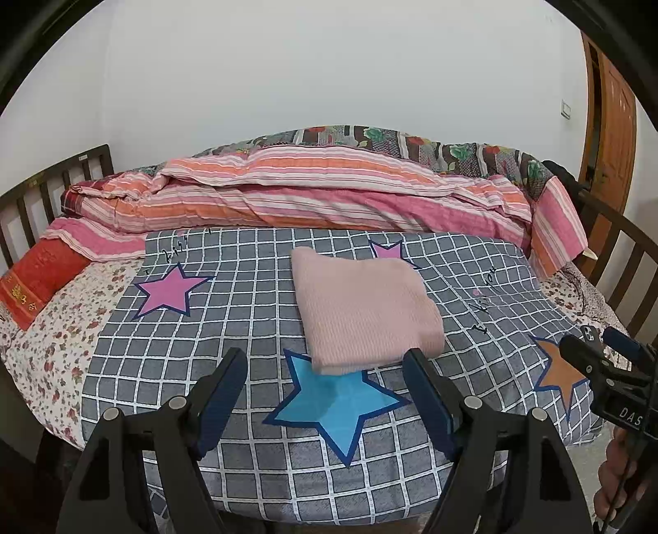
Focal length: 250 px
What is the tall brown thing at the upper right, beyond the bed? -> A wooden door
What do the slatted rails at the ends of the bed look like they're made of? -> They look like they are made of dark wood.
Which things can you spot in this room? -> A bed, blankets, a folded pink knit, a pillow, a door, a wall switch, gripper jaws and a hand
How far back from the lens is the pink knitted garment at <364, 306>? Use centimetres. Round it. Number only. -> 36
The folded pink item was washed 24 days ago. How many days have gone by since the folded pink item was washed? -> 24 days
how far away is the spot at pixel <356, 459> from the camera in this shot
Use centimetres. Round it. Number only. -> 23
